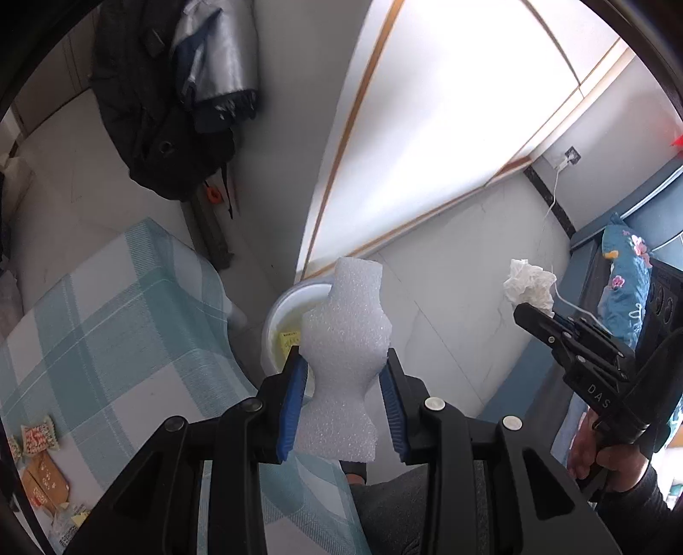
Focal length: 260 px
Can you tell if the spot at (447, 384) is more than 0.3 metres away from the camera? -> yes
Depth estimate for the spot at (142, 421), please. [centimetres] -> 13.9
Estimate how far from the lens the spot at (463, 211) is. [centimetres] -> 90.9
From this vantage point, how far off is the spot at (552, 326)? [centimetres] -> 13.8
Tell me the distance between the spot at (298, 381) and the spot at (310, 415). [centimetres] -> 2.0
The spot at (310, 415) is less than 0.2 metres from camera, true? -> yes
